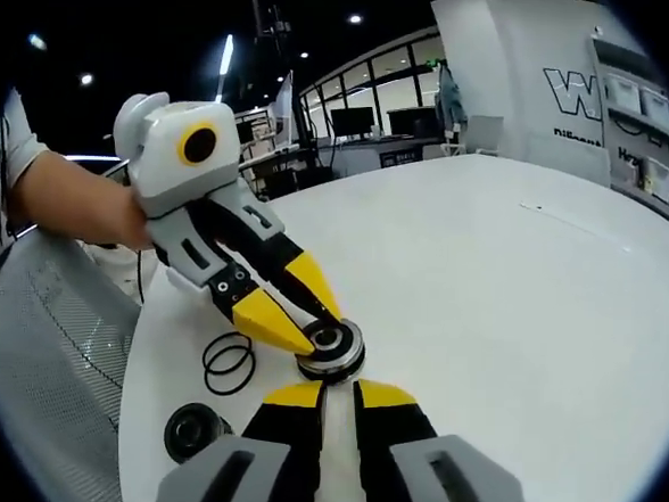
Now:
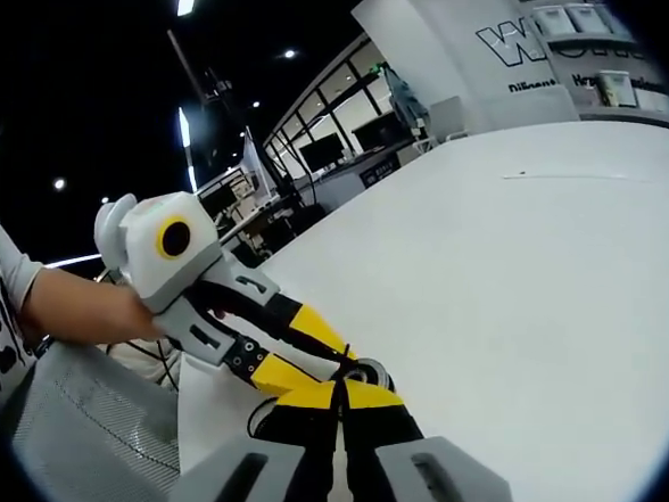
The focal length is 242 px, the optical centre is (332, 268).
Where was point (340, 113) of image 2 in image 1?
[382, 91]
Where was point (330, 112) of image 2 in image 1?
[373, 86]
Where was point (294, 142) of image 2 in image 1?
[327, 103]
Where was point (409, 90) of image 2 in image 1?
[457, 94]
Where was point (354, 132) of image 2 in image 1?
[389, 113]
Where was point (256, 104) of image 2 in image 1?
[304, 55]
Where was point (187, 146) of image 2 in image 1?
[222, 74]
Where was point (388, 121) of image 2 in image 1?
[426, 114]
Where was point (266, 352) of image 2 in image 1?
[256, 285]
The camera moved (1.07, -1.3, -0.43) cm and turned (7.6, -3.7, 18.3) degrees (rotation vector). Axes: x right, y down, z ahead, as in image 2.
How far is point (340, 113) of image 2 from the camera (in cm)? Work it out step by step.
Match in image 1: (382, 91)
Lens distortion: too large to triangulate
Depth by eye ≈ 330.6 cm
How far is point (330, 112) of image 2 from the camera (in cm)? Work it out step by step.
Match in image 1: (373, 86)
Lens distortion: too large to triangulate
Depth by eye ≈ 341.2 cm
